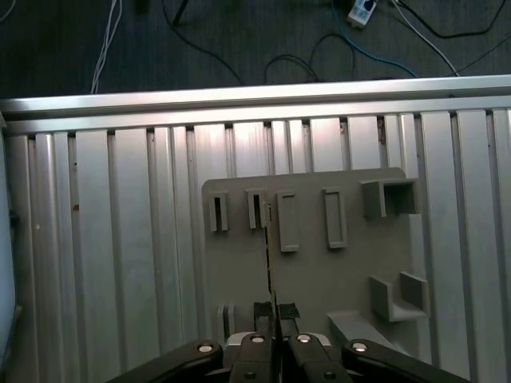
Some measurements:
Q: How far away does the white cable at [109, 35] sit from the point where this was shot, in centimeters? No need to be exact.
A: ~118 centimetres.
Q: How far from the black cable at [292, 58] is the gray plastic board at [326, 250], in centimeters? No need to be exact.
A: ~106 centimetres.
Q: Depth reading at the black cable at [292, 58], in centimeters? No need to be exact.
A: ~120 centimetres.
